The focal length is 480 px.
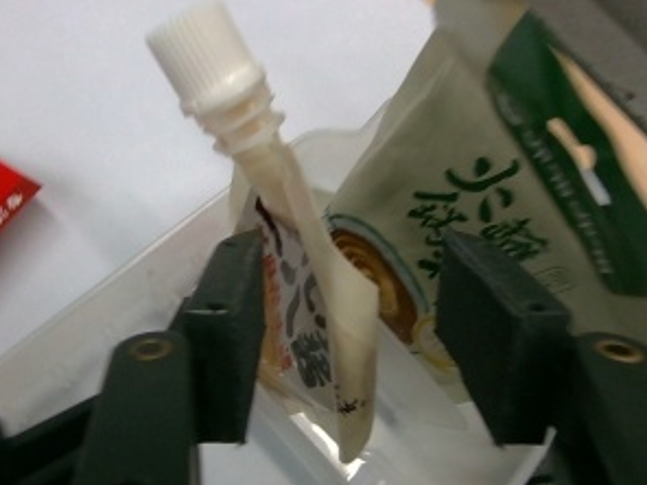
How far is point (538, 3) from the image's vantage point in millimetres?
1243

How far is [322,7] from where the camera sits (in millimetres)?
303

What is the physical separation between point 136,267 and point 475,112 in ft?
0.54

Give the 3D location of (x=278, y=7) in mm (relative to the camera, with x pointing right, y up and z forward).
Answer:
(-28, 147, 294)

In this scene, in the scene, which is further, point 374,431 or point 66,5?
point 66,5

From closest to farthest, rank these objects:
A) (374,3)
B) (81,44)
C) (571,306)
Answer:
(571,306) < (81,44) < (374,3)

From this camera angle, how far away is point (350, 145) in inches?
10.82

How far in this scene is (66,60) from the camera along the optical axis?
25.0 centimetres

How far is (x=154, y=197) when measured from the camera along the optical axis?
0.787ft

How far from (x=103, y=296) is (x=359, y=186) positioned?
128mm

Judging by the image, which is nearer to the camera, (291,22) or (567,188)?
(567,188)

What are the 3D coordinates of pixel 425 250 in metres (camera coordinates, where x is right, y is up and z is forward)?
(0.040, -0.003, 0.189)

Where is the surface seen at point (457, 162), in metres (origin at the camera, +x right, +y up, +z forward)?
(0.048, 0.029, 0.171)

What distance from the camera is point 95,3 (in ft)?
0.86

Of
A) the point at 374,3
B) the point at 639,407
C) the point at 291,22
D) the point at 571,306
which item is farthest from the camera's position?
the point at 374,3

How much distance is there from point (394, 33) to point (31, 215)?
9.49 inches

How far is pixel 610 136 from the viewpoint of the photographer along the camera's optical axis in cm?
10.4

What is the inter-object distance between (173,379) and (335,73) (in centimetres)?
25.9

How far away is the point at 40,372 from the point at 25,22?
0.613 ft

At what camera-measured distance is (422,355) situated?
0.20 m

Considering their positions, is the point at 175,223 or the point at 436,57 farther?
the point at 175,223

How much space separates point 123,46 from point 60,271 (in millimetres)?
131

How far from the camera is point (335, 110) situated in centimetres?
28.2
